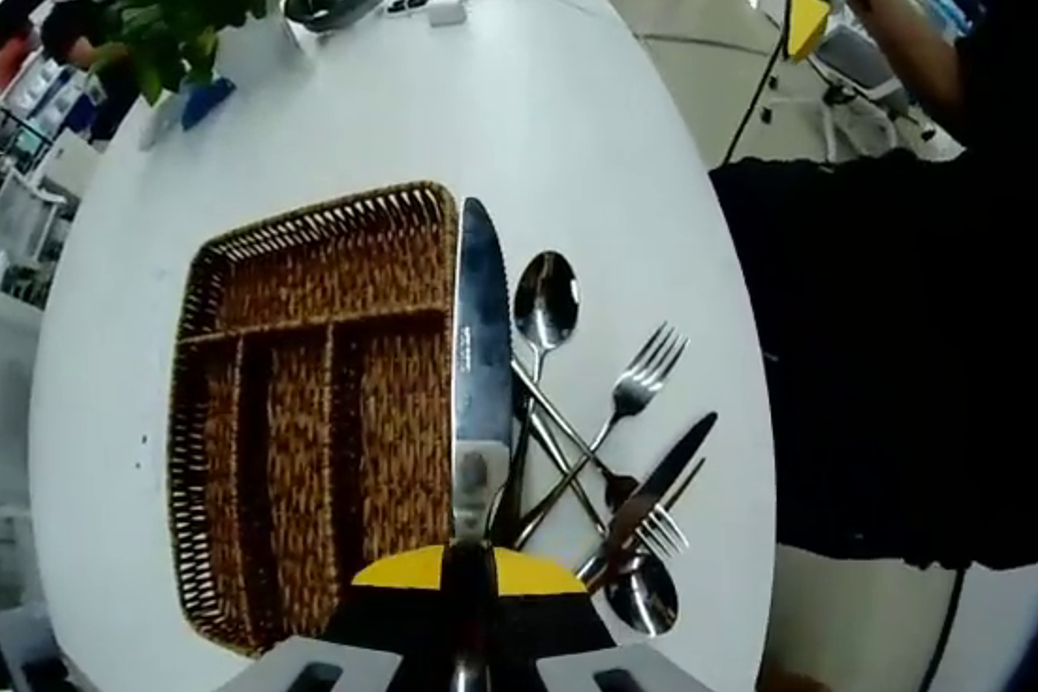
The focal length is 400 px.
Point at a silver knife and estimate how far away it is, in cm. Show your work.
Location: (480, 361)
Edge pixels: (454, 368), (510, 368)
Size in the image = 510 - 454 = 56 px
Real size: about 1.6 cm
Depth = focal length * real size / size in the image = 400 * 1.6 / 56 = 11.4 cm
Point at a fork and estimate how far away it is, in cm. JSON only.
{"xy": [640, 375], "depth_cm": 25.1}
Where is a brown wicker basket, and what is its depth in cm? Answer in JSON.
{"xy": [252, 433], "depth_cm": 26.9}
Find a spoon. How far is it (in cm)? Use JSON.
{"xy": [546, 299], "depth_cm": 25.9}
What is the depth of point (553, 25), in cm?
35.4
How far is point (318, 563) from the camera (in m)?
0.252
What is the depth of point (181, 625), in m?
0.265
